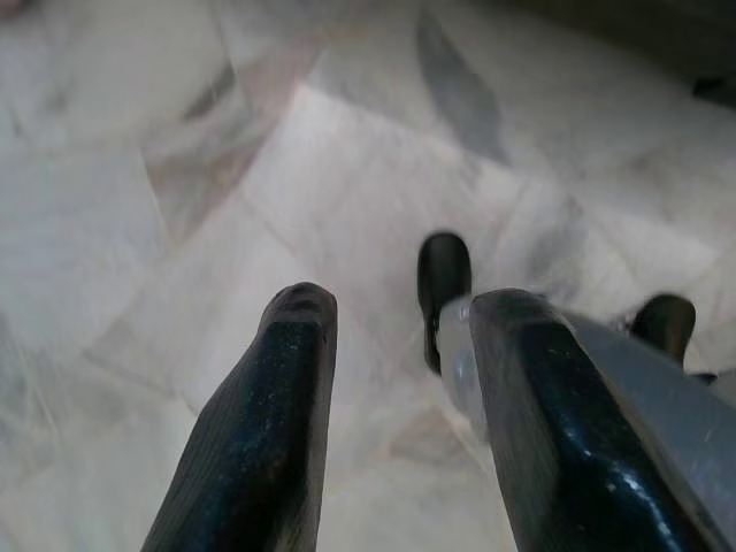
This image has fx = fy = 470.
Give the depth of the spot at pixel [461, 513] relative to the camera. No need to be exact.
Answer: ~27 in
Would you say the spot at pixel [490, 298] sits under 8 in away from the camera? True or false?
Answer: true
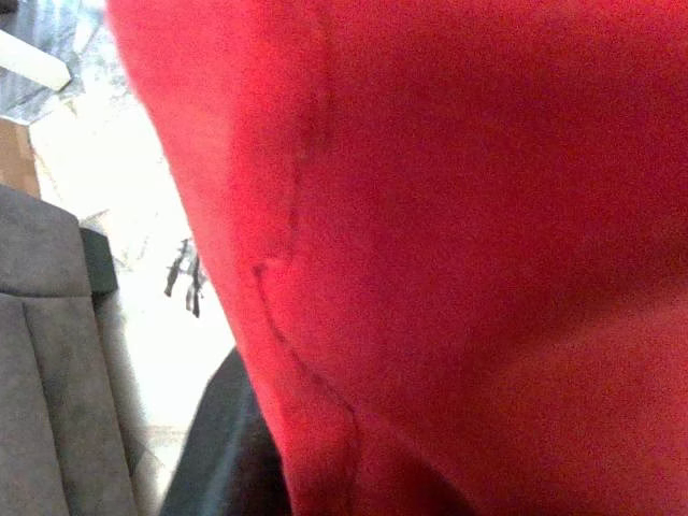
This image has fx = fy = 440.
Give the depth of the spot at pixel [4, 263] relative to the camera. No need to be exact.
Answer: ~28 in
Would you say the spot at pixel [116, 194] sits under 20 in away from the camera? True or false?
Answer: false
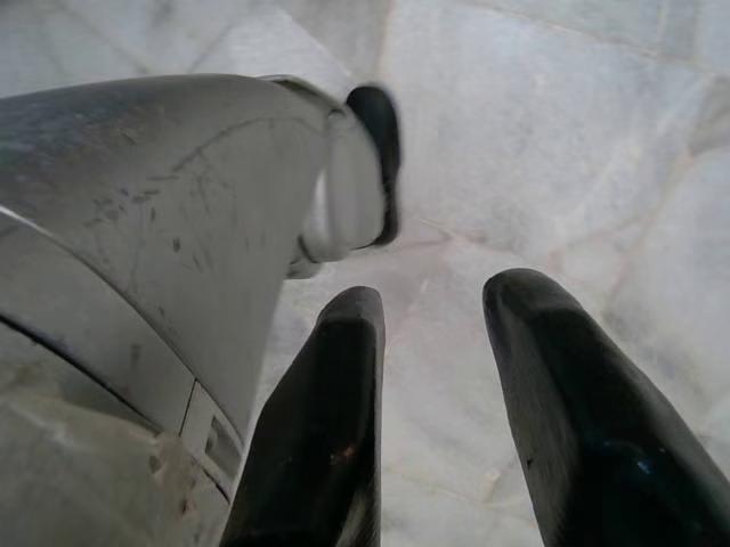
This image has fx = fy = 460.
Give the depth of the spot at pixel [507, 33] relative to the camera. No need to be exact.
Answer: ~21 in
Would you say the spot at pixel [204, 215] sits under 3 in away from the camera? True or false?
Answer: false
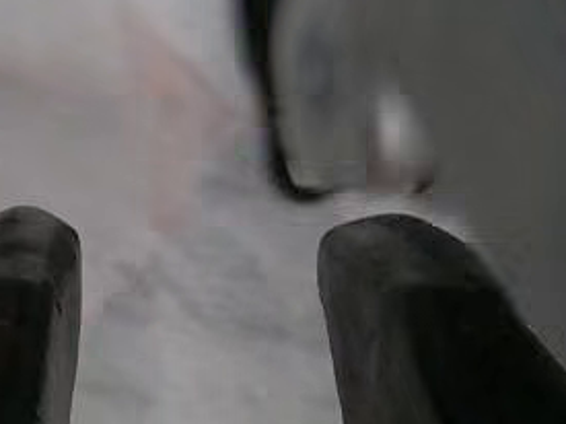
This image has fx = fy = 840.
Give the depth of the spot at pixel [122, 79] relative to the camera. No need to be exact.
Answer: ~23 in
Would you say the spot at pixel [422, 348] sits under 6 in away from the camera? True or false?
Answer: true
